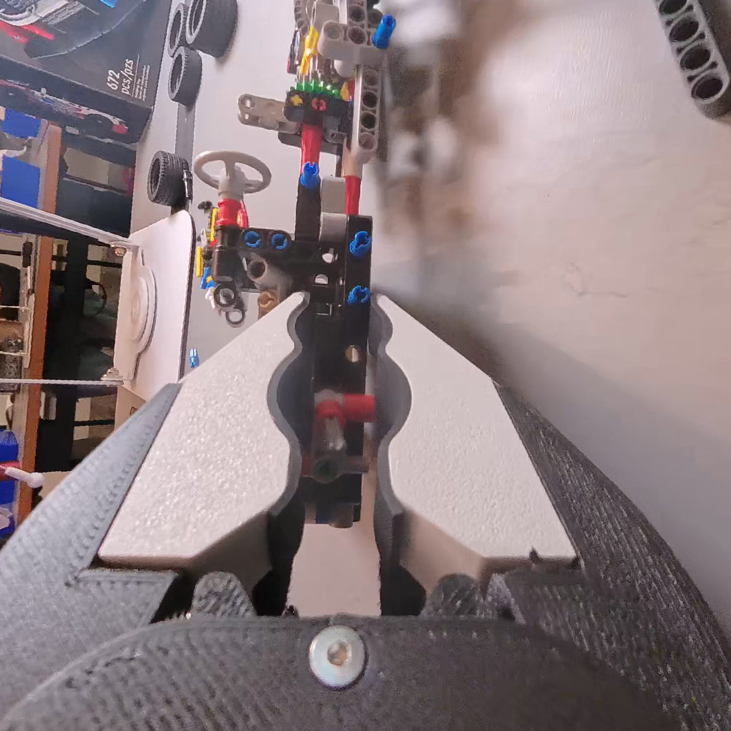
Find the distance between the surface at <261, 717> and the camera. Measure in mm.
~47 mm.
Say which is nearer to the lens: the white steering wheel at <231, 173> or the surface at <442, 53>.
The white steering wheel at <231, 173>.
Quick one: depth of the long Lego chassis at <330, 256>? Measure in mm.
~149 mm.
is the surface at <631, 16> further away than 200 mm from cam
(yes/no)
No.
